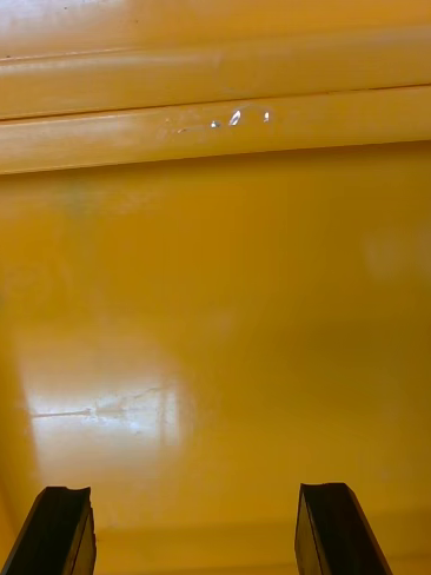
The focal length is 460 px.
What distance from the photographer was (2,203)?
0.205m

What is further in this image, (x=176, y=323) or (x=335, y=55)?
(x=176, y=323)

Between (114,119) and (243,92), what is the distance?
3.8cm

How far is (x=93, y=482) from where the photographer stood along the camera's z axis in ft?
0.886

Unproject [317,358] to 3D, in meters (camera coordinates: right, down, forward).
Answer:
(0.052, 0.037, 0.241)

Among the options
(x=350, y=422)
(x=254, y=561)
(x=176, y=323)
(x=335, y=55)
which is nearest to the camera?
(x=335, y=55)

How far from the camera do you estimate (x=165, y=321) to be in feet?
0.753

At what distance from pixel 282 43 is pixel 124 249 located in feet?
0.387

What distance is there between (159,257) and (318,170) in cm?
8.2

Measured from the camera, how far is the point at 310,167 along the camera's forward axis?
0.203 m

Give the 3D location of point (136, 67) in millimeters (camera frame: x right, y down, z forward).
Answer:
(-22, -61, 127)

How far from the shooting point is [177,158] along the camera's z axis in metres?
0.138

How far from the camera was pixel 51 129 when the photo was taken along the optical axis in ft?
0.434

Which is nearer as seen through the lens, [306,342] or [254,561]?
[306,342]

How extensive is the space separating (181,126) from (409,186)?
0.398 feet

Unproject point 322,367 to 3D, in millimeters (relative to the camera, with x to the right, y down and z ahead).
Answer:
(55, 41, 243)

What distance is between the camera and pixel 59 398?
246 millimetres

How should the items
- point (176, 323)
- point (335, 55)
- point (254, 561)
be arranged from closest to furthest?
point (335, 55)
point (176, 323)
point (254, 561)

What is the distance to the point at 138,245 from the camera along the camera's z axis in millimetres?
214

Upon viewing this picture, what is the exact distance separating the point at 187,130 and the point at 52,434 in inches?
7.68

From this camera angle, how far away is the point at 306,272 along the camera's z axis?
22.2 centimetres

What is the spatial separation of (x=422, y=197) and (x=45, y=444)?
0.768 ft

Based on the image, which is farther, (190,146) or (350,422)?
(350,422)
